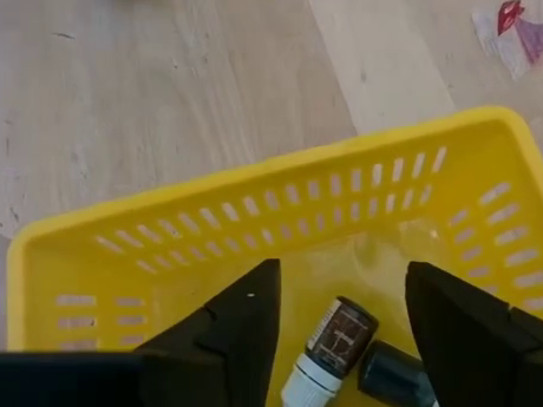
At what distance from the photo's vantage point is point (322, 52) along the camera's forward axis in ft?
0.620

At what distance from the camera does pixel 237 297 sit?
0.080 metres

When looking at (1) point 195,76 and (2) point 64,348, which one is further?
(1) point 195,76

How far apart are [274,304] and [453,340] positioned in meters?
0.040

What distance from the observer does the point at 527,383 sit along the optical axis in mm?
53

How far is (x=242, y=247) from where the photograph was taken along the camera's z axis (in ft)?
0.493

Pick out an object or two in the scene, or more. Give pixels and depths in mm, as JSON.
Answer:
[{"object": "small bottle", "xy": [327, 341], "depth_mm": 132}]

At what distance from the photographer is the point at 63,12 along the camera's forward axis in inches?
8.78

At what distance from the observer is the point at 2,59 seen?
0.716ft

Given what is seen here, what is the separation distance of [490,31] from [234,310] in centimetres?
18.8

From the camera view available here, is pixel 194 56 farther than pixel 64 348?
Yes

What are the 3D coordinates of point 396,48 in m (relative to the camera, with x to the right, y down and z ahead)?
(0.061, -0.076, 0.183)

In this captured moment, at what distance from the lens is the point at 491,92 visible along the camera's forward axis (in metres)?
0.168

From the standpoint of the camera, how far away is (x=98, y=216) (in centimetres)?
11.7

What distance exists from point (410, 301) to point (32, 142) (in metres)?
0.192

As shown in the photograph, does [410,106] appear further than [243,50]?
No

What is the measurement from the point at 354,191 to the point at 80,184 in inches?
5.14

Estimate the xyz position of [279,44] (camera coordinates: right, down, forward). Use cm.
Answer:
(0.4, -8.1, 19.4)
